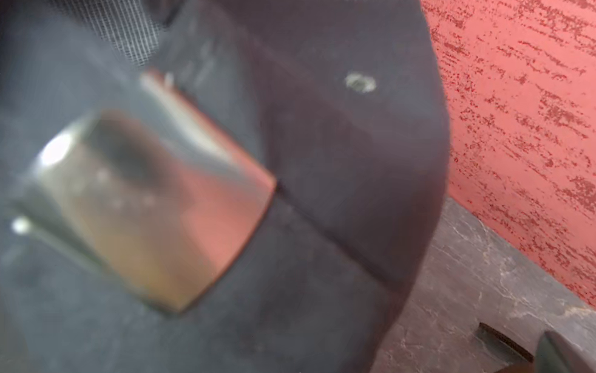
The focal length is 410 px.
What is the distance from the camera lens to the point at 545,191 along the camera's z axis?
17.71 inches

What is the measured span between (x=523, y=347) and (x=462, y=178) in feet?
0.750

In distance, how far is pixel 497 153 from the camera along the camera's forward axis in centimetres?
49.0

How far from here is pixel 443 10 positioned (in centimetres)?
49.6

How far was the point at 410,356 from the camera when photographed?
37.8 cm

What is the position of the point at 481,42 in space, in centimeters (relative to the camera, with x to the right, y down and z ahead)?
(23.0, -16.8, 46.3)

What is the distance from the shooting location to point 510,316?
1.360 feet

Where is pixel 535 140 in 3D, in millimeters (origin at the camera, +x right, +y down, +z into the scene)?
(283, -50, 441)

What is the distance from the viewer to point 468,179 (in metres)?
0.544

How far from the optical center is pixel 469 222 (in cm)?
51.5

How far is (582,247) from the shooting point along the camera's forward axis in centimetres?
43.2

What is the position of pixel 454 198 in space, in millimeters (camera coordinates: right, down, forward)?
(232, 16, 576)

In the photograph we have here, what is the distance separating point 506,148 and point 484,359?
235 mm

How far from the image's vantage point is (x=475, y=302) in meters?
0.424
